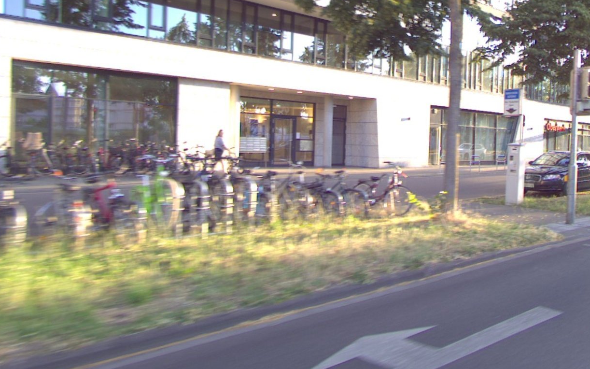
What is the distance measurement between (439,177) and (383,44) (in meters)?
11.5

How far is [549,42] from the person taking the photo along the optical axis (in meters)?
14.2

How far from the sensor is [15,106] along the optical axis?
53.4ft

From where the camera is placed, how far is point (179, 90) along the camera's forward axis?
1910cm

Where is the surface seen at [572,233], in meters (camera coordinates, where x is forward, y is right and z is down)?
(8.22, 4.93, 0.85)

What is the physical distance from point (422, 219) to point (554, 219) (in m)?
3.37

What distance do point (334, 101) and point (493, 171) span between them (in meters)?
9.24

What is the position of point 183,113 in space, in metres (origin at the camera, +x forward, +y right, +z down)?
(19.22, -4.38, -2.71)

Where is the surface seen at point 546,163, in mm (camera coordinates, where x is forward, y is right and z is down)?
(15295, 8361, -672)

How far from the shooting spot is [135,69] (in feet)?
58.2

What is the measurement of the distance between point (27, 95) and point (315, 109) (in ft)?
44.3

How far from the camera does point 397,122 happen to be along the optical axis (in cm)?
2587

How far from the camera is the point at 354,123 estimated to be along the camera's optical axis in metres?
26.6

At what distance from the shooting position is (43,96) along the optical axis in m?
16.6

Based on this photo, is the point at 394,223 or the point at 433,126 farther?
the point at 433,126

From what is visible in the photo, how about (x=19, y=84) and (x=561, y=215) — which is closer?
(x=561, y=215)

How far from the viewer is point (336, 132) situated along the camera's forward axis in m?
28.1

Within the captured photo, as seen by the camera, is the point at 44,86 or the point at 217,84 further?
the point at 217,84

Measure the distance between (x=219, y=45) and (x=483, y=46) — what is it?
11196 mm

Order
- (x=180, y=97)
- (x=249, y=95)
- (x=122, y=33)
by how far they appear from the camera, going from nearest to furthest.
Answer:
1. (x=122, y=33)
2. (x=180, y=97)
3. (x=249, y=95)

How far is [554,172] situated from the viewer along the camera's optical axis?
14.3m

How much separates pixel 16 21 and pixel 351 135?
16.6 metres

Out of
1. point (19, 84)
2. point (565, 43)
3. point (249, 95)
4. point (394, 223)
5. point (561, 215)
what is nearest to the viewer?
point (394, 223)
